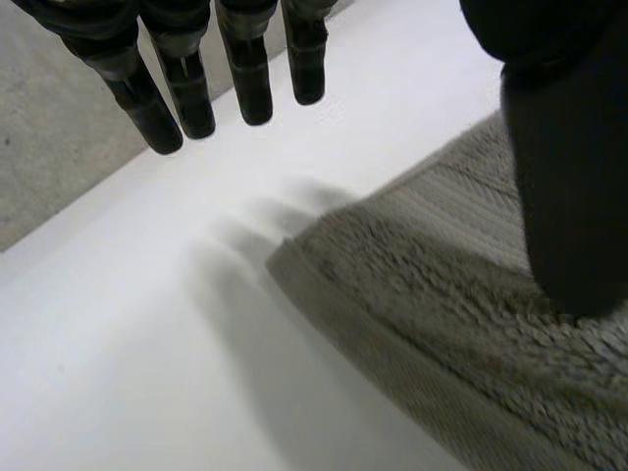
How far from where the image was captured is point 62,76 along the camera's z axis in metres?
0.479

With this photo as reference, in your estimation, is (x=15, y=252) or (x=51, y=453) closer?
(x=51, y=453)

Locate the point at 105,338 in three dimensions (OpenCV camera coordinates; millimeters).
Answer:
(-132, 63, 241)

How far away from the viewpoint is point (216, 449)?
155mm

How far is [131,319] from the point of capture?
0.244m

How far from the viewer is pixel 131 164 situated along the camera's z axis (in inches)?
20.84

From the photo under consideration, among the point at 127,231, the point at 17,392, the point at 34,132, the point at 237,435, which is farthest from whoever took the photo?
the point at 34,132

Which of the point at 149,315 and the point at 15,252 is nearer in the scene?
the point at 149,315

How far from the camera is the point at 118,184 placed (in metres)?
0.478

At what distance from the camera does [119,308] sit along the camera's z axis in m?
0.258

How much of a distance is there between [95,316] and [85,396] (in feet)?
0.227

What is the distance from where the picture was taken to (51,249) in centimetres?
41.0

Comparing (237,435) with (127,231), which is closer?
(237,435)

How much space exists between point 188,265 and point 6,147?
1.247ft

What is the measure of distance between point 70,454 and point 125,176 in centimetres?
38.8

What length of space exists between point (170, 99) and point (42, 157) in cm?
18.3

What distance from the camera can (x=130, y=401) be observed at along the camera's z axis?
7.58 inches

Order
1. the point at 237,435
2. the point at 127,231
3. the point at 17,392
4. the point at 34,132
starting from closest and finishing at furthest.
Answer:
the point at 237,435 → the point at 17,392 → the point at 127,231 → the point at 34,132

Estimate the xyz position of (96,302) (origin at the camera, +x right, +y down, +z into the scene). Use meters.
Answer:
(-0.158, 0.046, 0.278)

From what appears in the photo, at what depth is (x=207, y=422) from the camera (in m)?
0.167

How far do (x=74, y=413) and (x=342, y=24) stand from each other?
1.945 ft

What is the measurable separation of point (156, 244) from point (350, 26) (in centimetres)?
43.9

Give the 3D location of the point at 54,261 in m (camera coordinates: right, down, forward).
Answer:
(-0.257, 0.022, 0.376)
